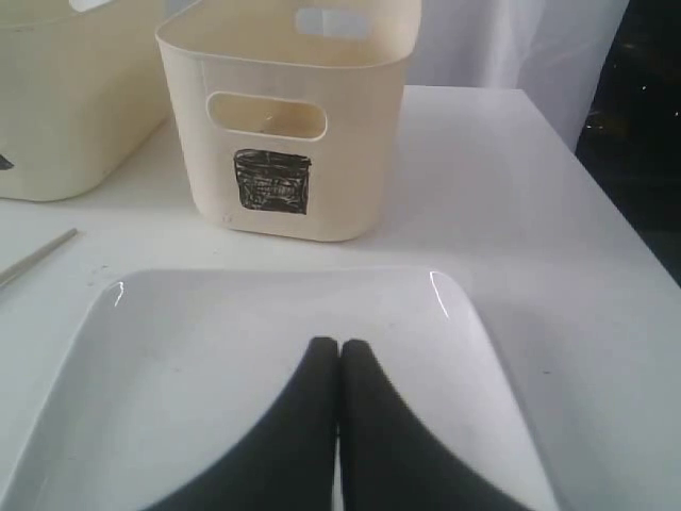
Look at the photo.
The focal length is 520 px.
Q1. Find the real distance, not the image one, between pixel (371, 306) and pixel (26, 272). Tell me briefly.
A1. Around 26.3cm, point to point.

Q2. Estimate depth: pixel (103, 25). Tell me briefly.
A2. Depth: 44.4cm.

Q3. How far does pixel (26, 272) lie from the point of view of this shot? Tell me briefly.
A3. About 40.1cm from the camera.

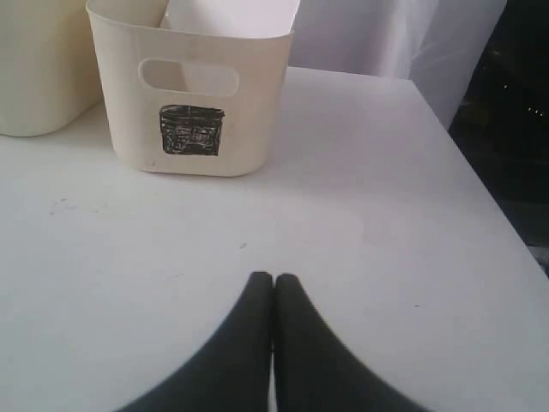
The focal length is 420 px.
Q4. Find the real distance, not the image one, between pixel (479, 27) and pixel (142, 142). Tell me briefly.
A4. Around 62.3cm, point to point.

Q5. Estimate depth: pixel (87, 106). Tell me briefly.
A5. Depth: 53.1cm.

Q6. How far does pixel (142, 142) lie from the point of view of this shot? Tell me briefly.
A6. About 39.8cm from the camera.

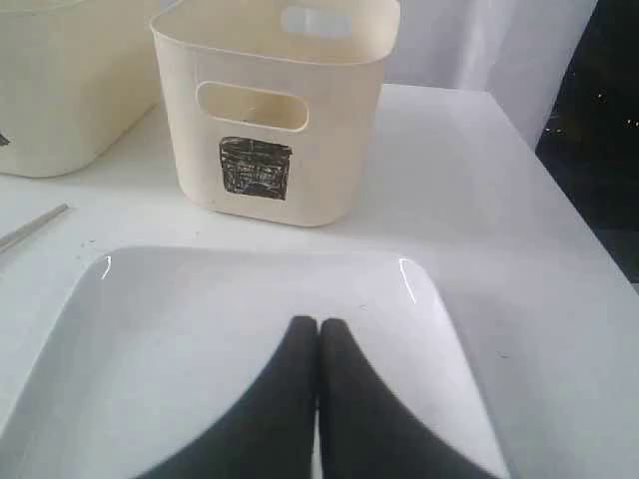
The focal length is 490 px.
Q7. Find the real distance, not the image one, between pixel (170, 145) and pixel (452, 308). Tell me briefly.
A7. Around 35.1cm, point to point.

Q8. Estimate depth: pixel (332, 66). Tell me briefly.
A8. Depth: 31.6cm.

Q9. How far does pixel (170, 145) lie from the point of view of this shot? Tell me briefly.
A9. About 54.4cm from the camera.

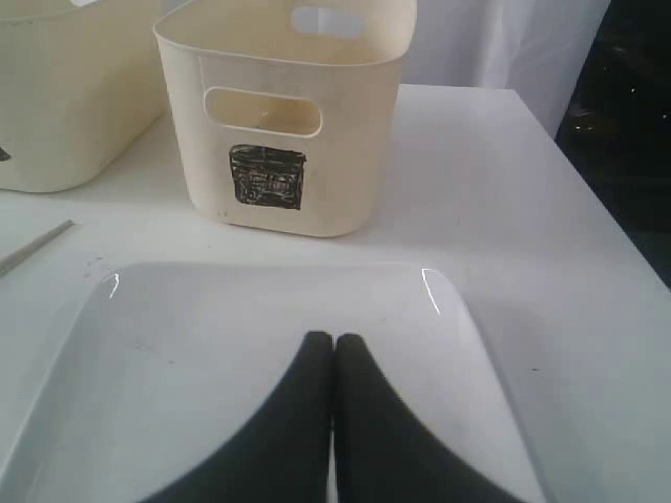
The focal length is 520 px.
Q10. Find the real distance, not the image one, between pixel (68, 21) and pixel (156, 100). Tell me briefly.
A10. Around 20.1cm, point to point.

Q11. Estimate depth: pixel (434, 128). Tell me briefly.
A11. Depth: 60.7cm.

Q12. How far does pixel (156, 100) lie from the point of view of this shot? Tell me briefly.
A12. About 59.1cm from the camera.

